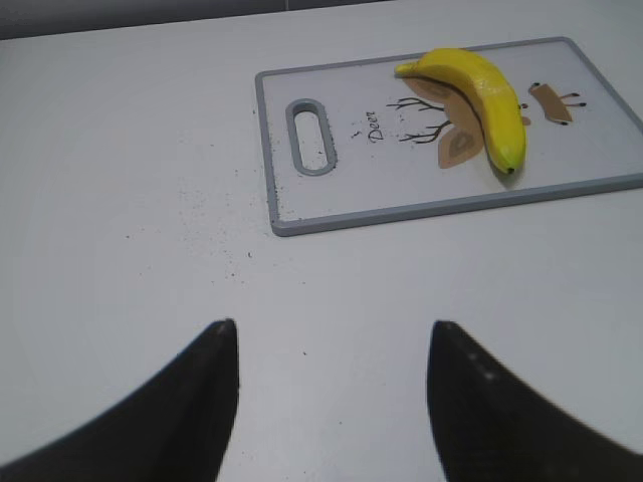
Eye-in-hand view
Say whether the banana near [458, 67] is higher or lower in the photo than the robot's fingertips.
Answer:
higher
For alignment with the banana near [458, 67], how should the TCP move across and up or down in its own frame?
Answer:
right: 0.129 m and up: 0.048 m
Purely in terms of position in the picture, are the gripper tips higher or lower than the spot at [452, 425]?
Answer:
higher
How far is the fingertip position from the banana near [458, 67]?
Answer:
0.437 m
